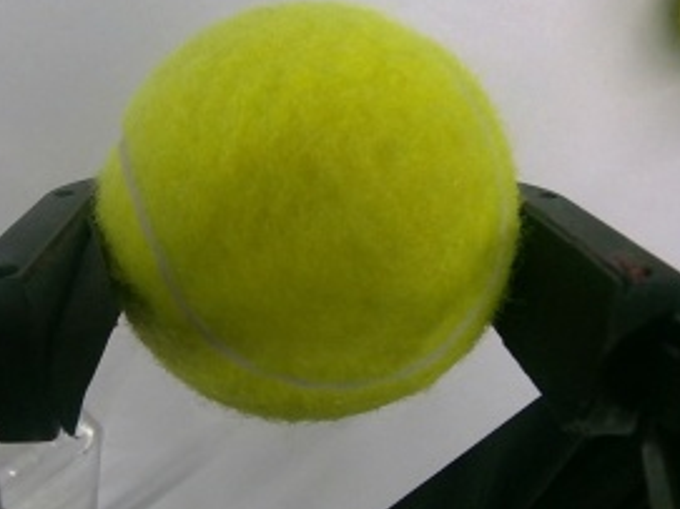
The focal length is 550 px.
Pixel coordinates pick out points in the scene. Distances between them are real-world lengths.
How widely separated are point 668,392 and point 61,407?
0.09m

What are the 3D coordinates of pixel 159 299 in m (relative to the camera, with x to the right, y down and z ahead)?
(-0.032, 0.008, 0.094)

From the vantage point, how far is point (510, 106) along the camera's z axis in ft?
0.81

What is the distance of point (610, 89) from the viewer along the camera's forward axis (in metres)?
0.26

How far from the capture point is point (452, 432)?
0.976 ft

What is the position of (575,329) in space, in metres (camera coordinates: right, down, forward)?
(0.037, 0.012, 0.091)

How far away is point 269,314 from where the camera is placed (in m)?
0.10

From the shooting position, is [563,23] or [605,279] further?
[563,23]

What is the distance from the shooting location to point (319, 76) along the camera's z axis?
90 mm

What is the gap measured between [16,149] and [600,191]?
0.25m

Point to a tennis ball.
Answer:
[309, 204]

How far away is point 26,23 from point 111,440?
0.16 meters

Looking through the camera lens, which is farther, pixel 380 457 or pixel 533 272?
pixel 380 457

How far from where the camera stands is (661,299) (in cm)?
8.3

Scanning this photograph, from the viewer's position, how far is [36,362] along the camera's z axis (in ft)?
0.24

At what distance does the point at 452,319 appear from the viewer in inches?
3.98

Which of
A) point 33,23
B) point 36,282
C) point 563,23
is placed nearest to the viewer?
point 36,282
